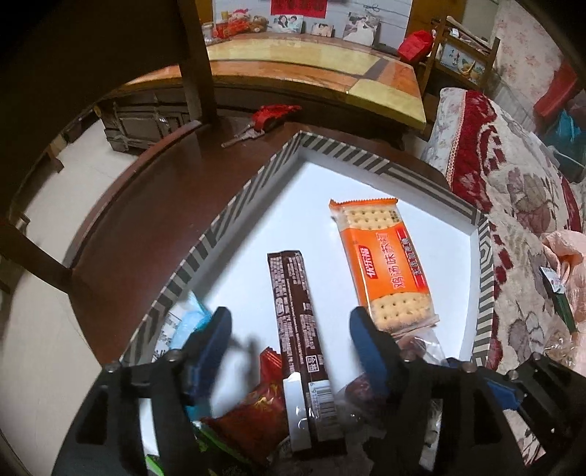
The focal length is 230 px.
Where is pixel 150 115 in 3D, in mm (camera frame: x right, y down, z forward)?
(-529, -521, 615)

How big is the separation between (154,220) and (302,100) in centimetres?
38.5

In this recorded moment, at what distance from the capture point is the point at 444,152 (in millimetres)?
326

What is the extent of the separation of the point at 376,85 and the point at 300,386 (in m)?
0.57

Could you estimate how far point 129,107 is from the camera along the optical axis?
2.013ft

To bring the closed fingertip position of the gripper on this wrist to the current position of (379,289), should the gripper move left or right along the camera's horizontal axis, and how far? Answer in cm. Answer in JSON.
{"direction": "right", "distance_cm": 6.1}

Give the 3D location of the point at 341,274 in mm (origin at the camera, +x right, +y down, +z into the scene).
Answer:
(40, 17, 172)

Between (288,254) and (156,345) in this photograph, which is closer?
(156,345)

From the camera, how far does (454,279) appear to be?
0.17 meters

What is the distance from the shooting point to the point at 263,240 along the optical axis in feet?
0.60

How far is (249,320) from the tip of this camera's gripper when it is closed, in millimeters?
38

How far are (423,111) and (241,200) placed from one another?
444 mm

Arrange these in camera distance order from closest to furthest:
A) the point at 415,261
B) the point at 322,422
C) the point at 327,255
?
the point at 322,422
the point at 415,261
the point at 327,255

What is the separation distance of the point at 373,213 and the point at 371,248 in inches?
1.43

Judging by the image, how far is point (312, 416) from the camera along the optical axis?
87mm

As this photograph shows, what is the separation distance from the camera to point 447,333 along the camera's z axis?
0.476ft

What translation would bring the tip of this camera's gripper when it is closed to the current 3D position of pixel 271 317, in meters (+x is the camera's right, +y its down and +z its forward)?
(-0.013, 0.011, 0.024)

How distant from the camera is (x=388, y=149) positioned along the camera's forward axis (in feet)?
0.85

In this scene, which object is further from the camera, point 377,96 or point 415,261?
point 377,96

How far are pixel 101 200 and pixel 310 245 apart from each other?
0.875 feet

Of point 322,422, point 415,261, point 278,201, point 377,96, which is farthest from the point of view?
point 377,96

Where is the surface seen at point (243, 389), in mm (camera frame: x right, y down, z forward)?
(-31, 92, 128)

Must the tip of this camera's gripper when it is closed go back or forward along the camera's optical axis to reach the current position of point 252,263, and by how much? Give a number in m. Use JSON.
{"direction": "forward", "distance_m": 0.043}

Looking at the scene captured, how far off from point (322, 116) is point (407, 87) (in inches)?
11.60

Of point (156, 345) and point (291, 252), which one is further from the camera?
point (291, 252)

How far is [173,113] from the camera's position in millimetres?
575

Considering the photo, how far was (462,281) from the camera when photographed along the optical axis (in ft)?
0.55
